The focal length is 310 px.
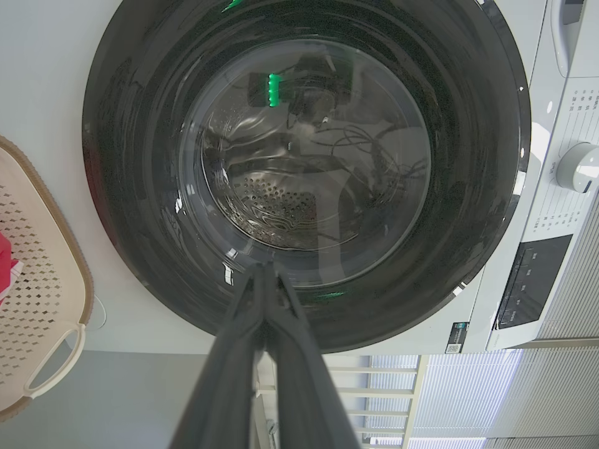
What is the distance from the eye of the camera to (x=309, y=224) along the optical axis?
0.397m

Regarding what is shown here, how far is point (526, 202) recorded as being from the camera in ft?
1.136

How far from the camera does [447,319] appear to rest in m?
0.419

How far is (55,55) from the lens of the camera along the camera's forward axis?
283mm

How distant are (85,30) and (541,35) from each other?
430 millimetres

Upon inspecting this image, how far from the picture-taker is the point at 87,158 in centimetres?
30.2

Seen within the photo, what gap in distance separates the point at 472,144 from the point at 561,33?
123mm

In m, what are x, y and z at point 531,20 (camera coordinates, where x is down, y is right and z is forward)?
(-0.181, 0.206, 0.270)

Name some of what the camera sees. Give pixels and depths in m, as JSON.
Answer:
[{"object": "cream basket", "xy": [43, 206], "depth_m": 0.345}]

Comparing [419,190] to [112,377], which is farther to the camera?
[112,377]

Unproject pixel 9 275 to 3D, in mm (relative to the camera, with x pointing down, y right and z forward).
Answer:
(57, -318, 300)

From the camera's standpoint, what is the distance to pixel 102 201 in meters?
0.322

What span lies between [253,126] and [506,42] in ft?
0.809

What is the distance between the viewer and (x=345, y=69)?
30.8cm

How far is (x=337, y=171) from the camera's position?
36.5 cm

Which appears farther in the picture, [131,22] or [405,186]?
[405,186]

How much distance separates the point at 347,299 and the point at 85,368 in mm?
546

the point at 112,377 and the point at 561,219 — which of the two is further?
the point at 112,377
